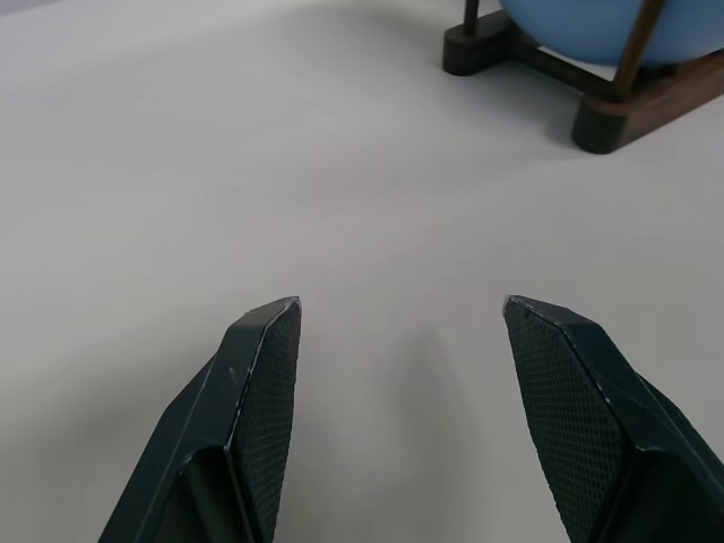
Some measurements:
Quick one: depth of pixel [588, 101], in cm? 19.3 cm.
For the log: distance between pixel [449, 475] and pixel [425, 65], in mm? 228 mm.
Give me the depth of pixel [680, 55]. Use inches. 7.2 in.
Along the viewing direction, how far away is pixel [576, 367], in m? 0.069 m.
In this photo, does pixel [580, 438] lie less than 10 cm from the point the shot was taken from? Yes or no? Yes.
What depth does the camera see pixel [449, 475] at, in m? 0.102 m.
